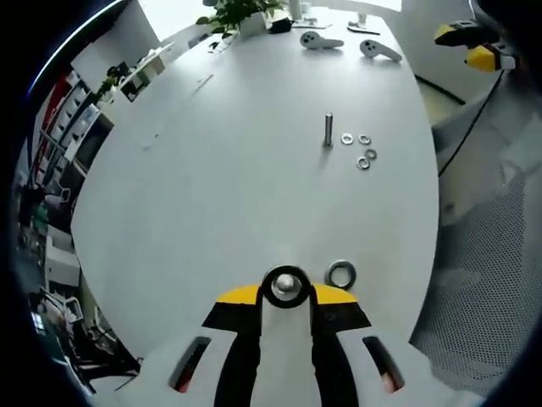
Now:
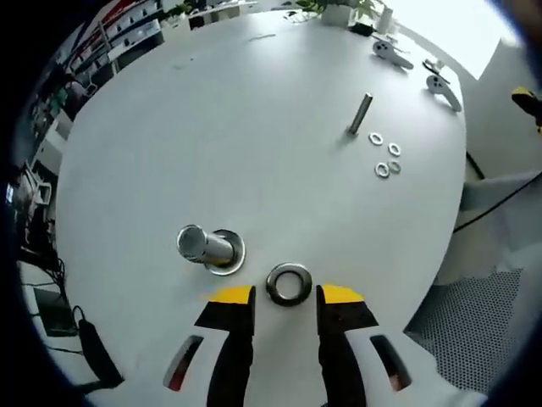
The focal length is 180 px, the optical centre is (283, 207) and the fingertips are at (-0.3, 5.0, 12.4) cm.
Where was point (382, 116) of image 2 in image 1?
[343, 115]
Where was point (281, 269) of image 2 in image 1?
[332, 265]
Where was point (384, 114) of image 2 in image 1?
[343, 110]
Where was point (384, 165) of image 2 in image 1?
[363, 158]
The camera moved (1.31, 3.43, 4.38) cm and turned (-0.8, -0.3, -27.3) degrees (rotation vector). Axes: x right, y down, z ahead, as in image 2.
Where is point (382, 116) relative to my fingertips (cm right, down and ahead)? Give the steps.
Same point in image 1: (343, 115)
Lens distortion: too large to triangulate
Depth by eye ≈ 20.8 cm
Right of the camera ≈ 14.3 cm
Down from the camera ≈ -13.1 cm
Offset = (right, down, depth) − fingertips = (14.3, -13.1, 20.8) − (-0.3, 5.0, 12.4) = (14.6, -18.1, 8.4) cm
If I closed now, would that point be between the fingertips? no
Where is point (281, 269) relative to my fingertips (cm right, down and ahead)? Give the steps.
Same point in image 1: (332, 265)
Lens distortion: too large to triangulate
Depth by eye ≈ 13.6 cm
Right of the camera ≈ -0.2 cm
Down from the camera ≈ 4.9 cm
Offset = (right, down, depth) − fingertips = (-0.2, 4.9, 13.6) − (-0.3, 5.0, 12.4) = (0.1, -0.1, 1.2) cm
If I closed now, would that point be between the fingertips? maybe
